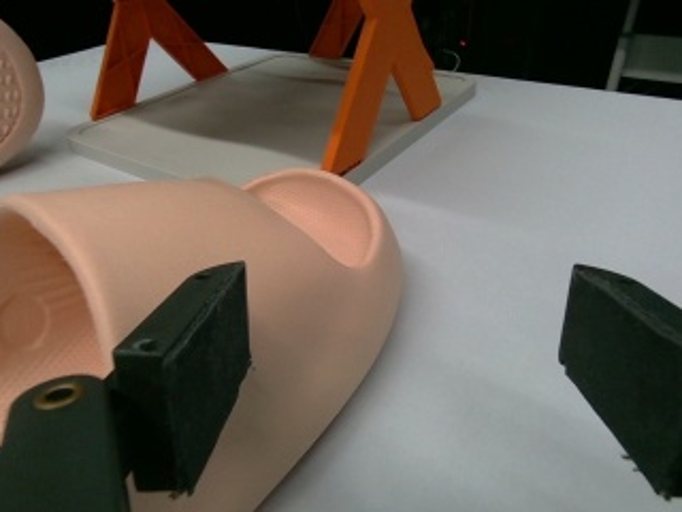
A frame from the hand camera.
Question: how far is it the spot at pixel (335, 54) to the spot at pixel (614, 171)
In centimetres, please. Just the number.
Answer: 30.5

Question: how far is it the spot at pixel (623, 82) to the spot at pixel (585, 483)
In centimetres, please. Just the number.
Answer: 208.0

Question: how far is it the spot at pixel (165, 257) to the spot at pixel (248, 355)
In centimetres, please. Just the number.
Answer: 3.9

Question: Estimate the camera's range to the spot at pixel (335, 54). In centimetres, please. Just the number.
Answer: 47.4

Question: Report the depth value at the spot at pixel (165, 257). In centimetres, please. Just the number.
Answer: 11.8

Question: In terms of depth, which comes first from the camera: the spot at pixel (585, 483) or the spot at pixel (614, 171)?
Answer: spot at pixel (585, 483)

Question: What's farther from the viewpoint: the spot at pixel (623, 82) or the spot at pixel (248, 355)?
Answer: spot at pixel (623, 82)

